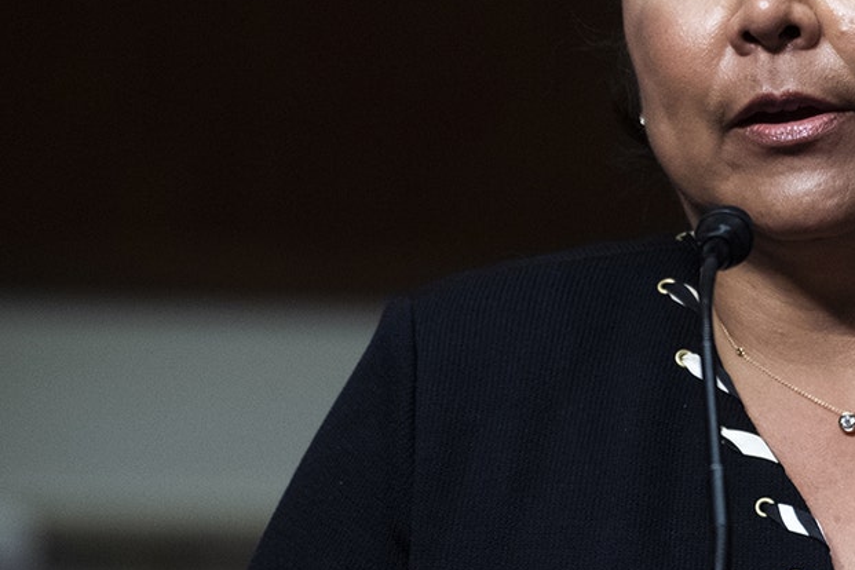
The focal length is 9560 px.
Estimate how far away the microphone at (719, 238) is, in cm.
354.8
